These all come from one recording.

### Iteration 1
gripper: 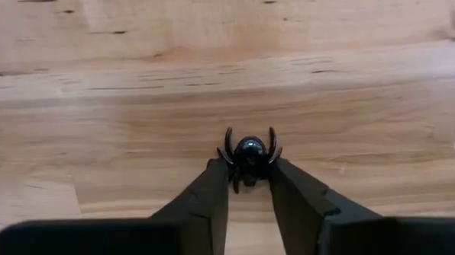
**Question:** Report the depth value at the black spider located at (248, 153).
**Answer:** The depth is 0.09m.

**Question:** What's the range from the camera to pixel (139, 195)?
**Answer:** About 0.10m from the camera.

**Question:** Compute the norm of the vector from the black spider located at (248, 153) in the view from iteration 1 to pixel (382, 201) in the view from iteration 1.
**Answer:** Straight line: 0.06m.


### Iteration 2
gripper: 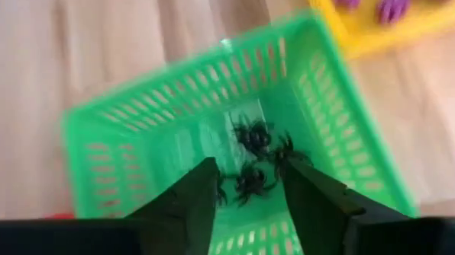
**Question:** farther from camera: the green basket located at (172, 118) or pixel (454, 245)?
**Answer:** The green basket located at (172, 118) is deeper.


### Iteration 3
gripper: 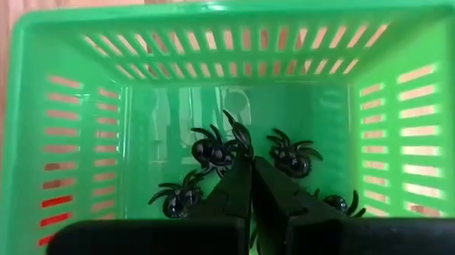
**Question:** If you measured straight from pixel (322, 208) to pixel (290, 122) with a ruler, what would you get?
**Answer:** The distance is about 0.07m.

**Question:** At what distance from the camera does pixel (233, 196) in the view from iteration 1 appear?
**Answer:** I'd say 0.10m.

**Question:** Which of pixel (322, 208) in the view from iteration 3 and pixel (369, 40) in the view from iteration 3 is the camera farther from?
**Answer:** That's pixel (369, 40) in the view from iteration 3.

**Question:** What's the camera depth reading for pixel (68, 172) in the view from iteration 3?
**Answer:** Close to 0.11m.

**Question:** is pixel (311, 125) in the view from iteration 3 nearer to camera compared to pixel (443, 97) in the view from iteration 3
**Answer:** No.

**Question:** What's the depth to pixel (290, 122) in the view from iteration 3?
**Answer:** Looks like 0.13m.

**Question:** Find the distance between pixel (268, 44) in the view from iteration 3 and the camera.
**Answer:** 0.10m.

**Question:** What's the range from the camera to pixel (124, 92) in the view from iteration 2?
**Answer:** About 0.14m.

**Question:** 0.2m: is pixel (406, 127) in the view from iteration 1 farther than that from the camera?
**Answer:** No.

